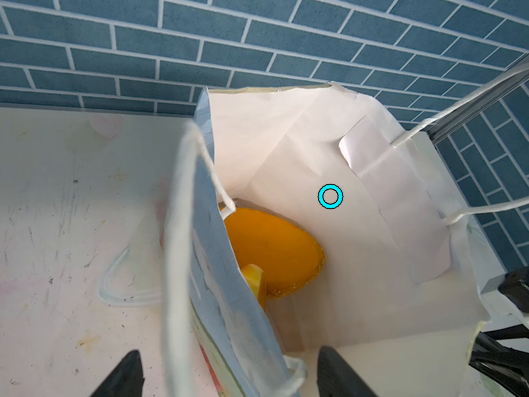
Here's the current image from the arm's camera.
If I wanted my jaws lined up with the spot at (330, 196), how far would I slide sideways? Right: 9.8 centimetres.
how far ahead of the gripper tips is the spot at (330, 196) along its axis 16.1 centimetres.
